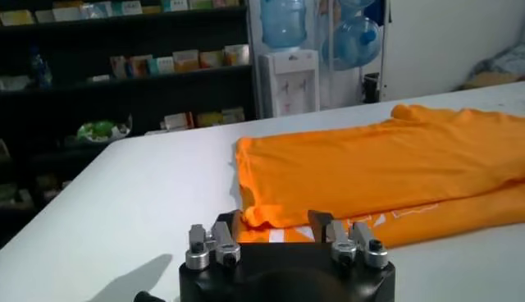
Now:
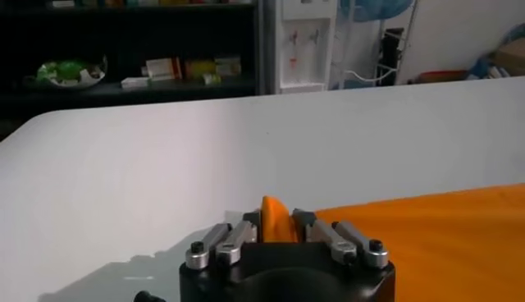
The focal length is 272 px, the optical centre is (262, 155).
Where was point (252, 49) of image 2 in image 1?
[252, 100]
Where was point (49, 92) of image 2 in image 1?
[85, 148]
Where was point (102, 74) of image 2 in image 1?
[128, 130]
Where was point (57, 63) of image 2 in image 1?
[93, 123]
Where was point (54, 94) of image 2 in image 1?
[89, 150]
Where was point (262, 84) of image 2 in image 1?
hidden
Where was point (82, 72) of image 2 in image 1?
[113, 129]
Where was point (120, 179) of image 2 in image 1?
[175, 164]
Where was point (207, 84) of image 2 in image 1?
hidden
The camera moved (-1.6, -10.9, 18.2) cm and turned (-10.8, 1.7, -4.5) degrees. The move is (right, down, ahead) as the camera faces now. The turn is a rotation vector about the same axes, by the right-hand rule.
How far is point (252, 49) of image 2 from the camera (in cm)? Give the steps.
In image 1: (252, 100)
Lens distortion: small
Without the rotation = (252, 100) rotated by (10.8, -1.7, 4.5) degrees = (250, 43)
Shift in y = 43 − 49 = -6 px, too small to triangulate
Depth ≈ 154.5 cm
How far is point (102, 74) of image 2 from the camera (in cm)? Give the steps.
In image 1: (128, 130)
Lens distortion: small
Without the rotation = (128, 130) rotated by (10.8, -1.7, 4.5) degrees = (117, 64)
Shift in x = 117 − 102 = 15 px
Pixels from centre = 117 − 262 = -145 px
Depth = (focal length × move right − pixels from centre × move ahead) / shift = (272 × (-1.6) − (-145) × 18.2) / 15 = (-435.2 − (-2639)) / 15 = 2203.8 / 15 = 146.9 cm
